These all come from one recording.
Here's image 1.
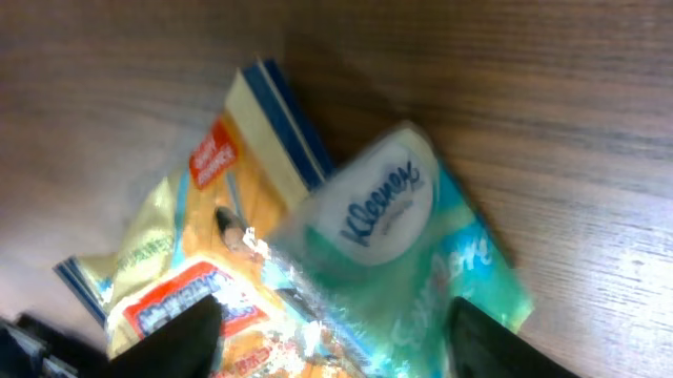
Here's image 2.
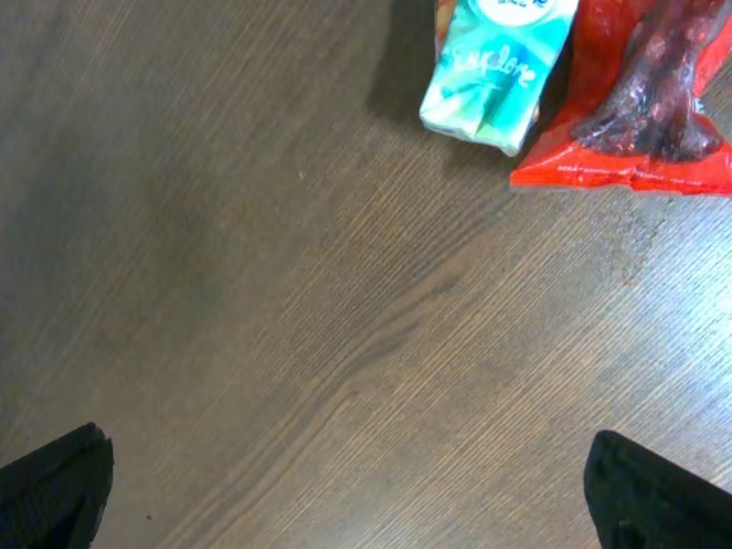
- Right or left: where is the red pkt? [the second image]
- right
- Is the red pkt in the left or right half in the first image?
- left
